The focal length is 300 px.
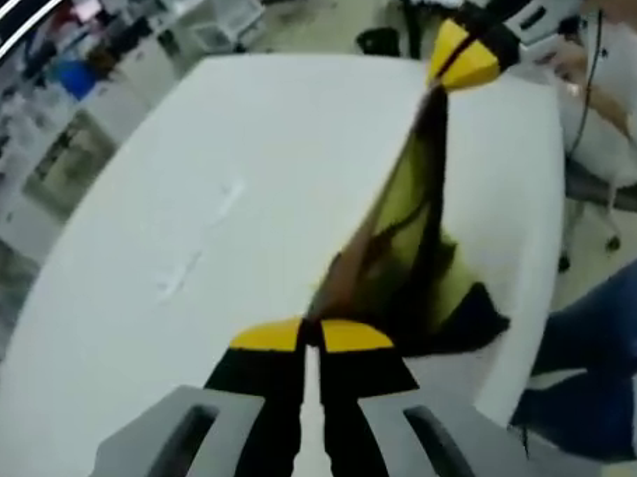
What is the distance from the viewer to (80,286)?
1.909ft

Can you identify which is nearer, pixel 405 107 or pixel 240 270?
pixel 240 270

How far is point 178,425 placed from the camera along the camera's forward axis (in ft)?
0.163

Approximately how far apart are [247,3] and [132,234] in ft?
7.021

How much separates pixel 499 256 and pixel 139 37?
105.51 inches

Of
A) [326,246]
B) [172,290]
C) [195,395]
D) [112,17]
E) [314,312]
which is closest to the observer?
[195,395]

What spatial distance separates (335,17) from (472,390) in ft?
10.505

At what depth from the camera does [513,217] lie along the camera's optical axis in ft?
1.274

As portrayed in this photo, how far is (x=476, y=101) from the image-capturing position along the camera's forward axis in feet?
1.641

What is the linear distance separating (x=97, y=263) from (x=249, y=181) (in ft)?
1.517

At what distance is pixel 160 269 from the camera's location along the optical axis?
0.534 metres

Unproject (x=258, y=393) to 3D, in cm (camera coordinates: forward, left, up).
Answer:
(6.7, 1.4, -4.0)

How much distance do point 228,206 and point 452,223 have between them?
1.324 feet

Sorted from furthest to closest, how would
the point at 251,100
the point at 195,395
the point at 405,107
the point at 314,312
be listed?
the point at 251,100 > the point at 405,107 > the point at 314,312 > the point at 195,395

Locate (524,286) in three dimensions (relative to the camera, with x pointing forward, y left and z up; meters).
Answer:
(0.343, -0.288, -0.079)

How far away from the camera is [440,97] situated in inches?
6.62

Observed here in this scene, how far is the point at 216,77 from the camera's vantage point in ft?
2.761

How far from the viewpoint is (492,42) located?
0.439 feet

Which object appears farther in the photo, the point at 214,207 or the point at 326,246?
the point at 214,207

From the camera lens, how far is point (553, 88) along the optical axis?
451 millimetres

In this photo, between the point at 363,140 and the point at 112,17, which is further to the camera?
the point at 112,17

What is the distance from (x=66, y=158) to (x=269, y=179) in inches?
161.78

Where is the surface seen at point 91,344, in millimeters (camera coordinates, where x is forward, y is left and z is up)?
(492, 496, -264)
